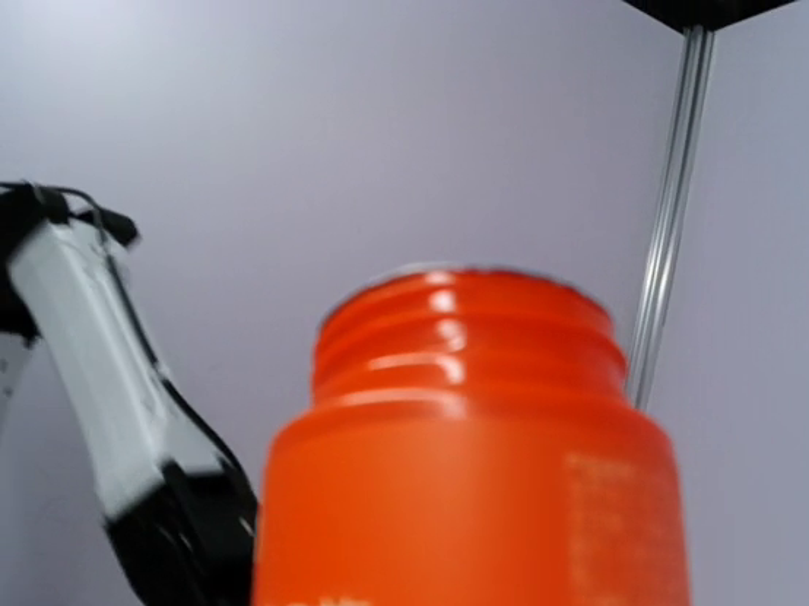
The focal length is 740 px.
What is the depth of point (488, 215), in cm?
91.2
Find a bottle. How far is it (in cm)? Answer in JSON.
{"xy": [472, 539], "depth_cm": 6.4}
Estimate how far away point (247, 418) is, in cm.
79.9
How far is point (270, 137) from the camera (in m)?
0.788
